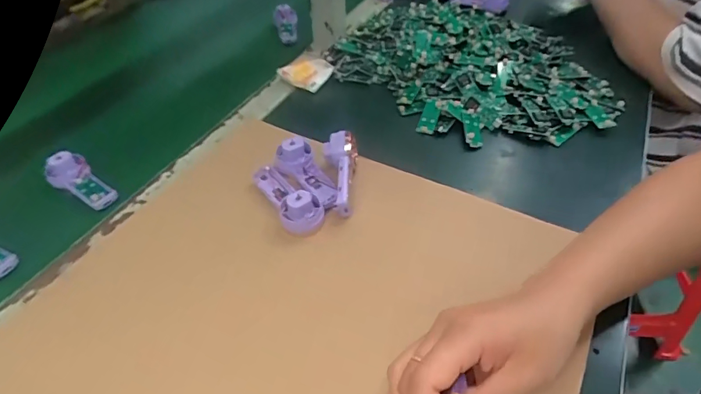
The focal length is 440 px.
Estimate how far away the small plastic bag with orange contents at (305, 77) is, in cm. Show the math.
Endpoints: (276, 72), (332, 72)
Physical size ≈ 7.4 cm
Size in the image = 332 - 276 = 56 px
Distance = focal length · physical size / size in the image = 440 · 7.4 / 56 = 58.1 cm
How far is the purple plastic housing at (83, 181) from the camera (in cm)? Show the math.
Endpoints: (46, 159), (117, 199)
Physical size ≈ 8.4 cm
Size in the image = √((117 - 46)² + (199 - 159)²) = 81 px
Distance = focal length · physical size / size in the image = 440 · 8.4 / 81 = 45.6 cm
